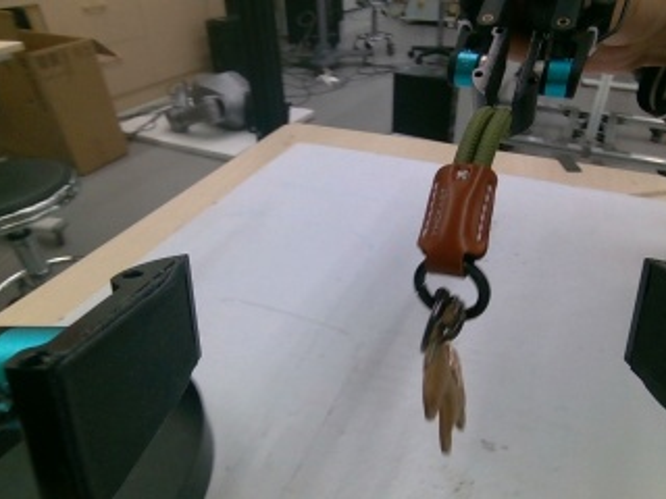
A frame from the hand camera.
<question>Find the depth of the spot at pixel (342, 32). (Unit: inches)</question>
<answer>Approximately 156.0 inches</answer>
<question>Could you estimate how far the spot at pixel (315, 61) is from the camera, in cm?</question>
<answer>Approximately 354.4 centimetres</answer>
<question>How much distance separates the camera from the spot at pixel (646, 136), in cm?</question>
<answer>Approximately 227.7 centimetres</answer>
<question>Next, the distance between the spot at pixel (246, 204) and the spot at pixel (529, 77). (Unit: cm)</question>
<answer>Approximately 38.2 centimetres</answer>
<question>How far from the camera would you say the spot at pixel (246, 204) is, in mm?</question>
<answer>Approximately 520 millimetres</answer>
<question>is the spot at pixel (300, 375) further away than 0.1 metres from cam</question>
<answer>Yes</answer>
